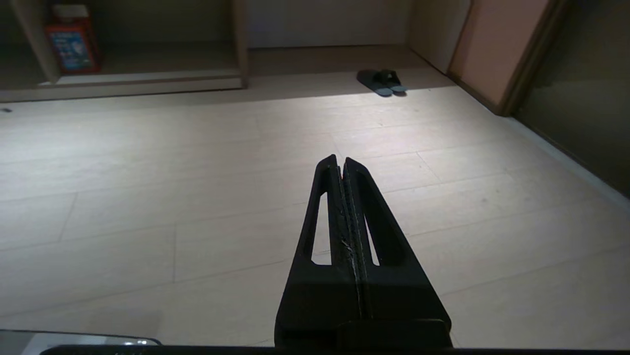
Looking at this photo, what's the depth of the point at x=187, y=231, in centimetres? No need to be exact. approximately 92 centimetres
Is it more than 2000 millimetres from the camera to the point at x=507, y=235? no
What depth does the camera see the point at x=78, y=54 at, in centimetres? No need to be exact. approximately 138 centimetres
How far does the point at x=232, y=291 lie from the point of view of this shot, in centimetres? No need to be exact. approximately 79 centimetres
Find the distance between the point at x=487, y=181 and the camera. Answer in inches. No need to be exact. approximately 47 inches
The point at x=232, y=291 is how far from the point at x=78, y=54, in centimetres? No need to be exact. approximately 131 centimetres
